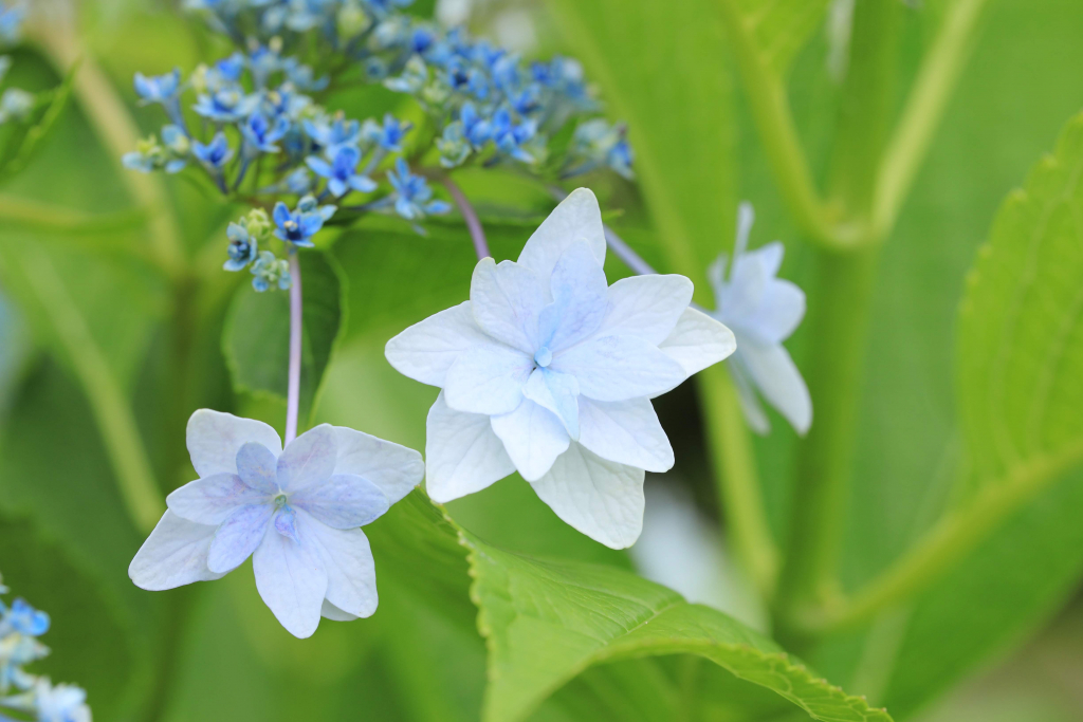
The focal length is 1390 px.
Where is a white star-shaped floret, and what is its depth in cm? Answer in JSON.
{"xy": [558, 373], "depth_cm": 19.6}
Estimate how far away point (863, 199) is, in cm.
25.8
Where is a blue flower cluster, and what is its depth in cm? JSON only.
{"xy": [276, 149], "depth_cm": 20.6}
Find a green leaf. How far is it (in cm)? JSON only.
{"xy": [272, 331], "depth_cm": 22.5}
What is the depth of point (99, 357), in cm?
33.8
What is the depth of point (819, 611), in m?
0.279
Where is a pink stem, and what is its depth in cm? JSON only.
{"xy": [295, 351], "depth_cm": 20.3}
